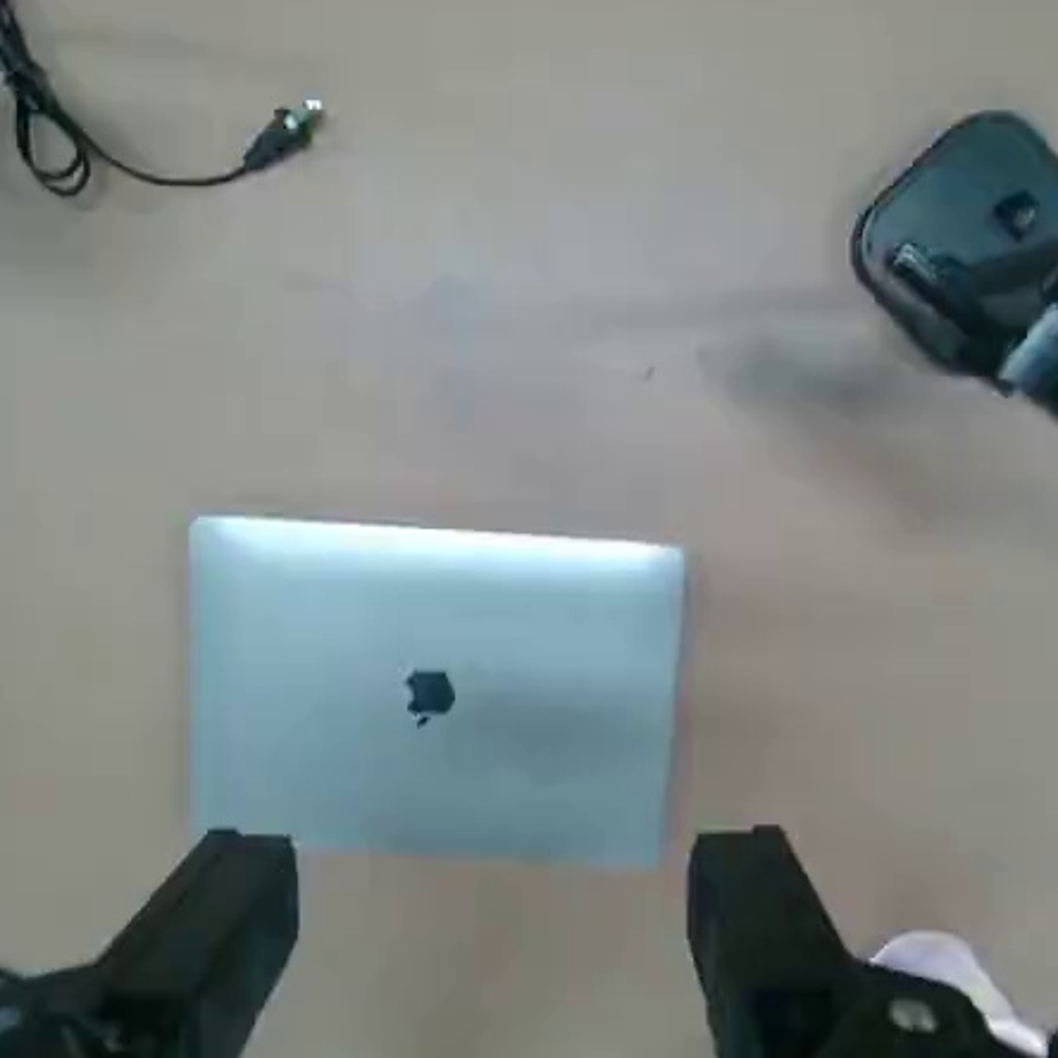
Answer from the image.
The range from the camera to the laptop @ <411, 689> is 57.7 centimetres.
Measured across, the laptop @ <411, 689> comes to 21.0 centimetres.
